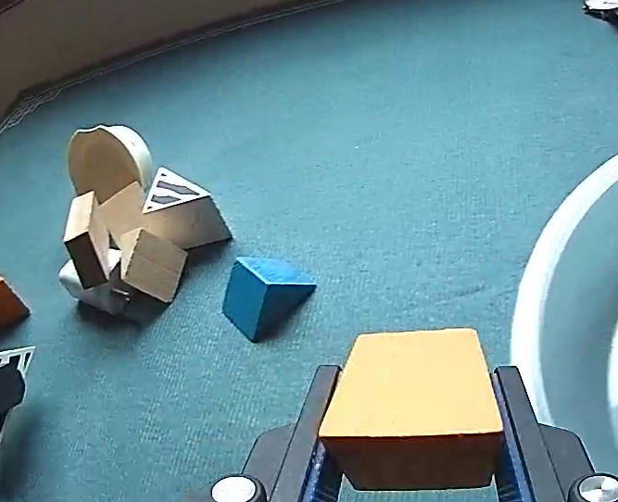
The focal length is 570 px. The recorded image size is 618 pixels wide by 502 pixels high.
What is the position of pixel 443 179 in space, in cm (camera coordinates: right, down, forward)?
(6.7, -3.6, 27.8)

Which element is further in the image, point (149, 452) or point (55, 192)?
point (55, 192)

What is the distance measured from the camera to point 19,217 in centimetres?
42.9

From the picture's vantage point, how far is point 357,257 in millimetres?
259

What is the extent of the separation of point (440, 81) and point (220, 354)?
219 millimetres

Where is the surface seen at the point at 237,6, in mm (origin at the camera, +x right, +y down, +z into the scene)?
(-85, -261, 576)

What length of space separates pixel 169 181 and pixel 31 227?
168mm

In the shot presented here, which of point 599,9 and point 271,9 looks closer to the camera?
point 599,9

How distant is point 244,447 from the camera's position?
0.209m

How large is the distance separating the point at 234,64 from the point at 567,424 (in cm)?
42.5

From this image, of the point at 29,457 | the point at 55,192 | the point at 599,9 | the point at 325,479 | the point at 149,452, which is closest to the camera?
the point at 325,479

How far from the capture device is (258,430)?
213 millimetres

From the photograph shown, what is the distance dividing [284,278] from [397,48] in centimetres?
23.3

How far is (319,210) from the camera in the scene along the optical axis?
294 millimetres

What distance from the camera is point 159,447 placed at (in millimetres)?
223

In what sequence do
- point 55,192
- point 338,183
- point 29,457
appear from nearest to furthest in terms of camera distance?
1. point 29,457
2. point 338,183
3. point 55,192

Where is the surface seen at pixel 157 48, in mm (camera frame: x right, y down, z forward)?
(-177, -222, 601)

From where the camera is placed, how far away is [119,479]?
217 mm

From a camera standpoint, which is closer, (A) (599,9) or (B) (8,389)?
(B) (8,389)

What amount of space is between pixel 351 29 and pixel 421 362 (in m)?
0.408

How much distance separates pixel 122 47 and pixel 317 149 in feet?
1.369

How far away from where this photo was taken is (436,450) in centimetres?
8.9

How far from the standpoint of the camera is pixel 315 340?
9.21 inches
